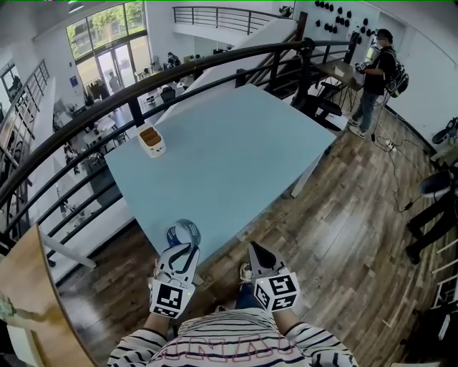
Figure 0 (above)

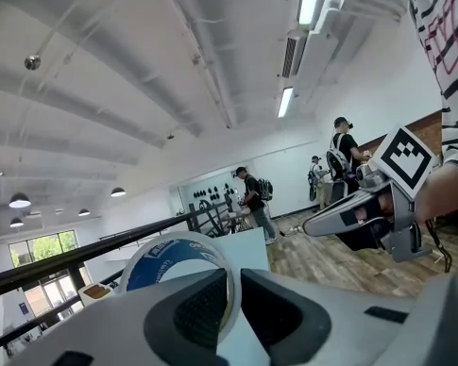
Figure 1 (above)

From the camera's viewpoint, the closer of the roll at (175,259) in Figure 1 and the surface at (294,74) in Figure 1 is the roll at (175,259) in Figure 1.
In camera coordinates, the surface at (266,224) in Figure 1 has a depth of 2.86 metres.
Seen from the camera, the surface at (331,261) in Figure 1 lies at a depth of 1.39 metres.
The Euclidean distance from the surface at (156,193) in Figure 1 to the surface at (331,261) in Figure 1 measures 5.96 metres.
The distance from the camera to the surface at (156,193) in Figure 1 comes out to 5.52 metres.
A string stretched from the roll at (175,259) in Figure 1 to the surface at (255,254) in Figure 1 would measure 0.60 metres.
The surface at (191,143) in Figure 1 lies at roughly 5.42 metres from the camera.
